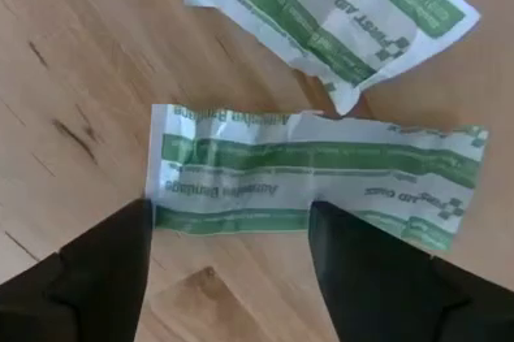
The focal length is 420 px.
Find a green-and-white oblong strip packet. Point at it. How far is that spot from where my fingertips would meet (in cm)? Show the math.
Where the fingertips would meet: pixel (235, 228), depth ≈ 11.0 cm
Green-and-white oblong strip packet: pixel (316, 174), depth ≈ 10.9 cm
Forward = object depth − fingertip depth = 10.9 − 11.0 = -0.1 cm
Right of the fingertips ≈ 2.1 cm
Down from the fingertips ≈ -1.4 cm
Total distance = √(forward² + right² + down²) = √((-0.1)² + 2.1² + (-1.4)²) = 2.5 cm
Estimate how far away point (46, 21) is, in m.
0.090
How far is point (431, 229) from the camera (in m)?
0.118
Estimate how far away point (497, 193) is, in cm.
11.6
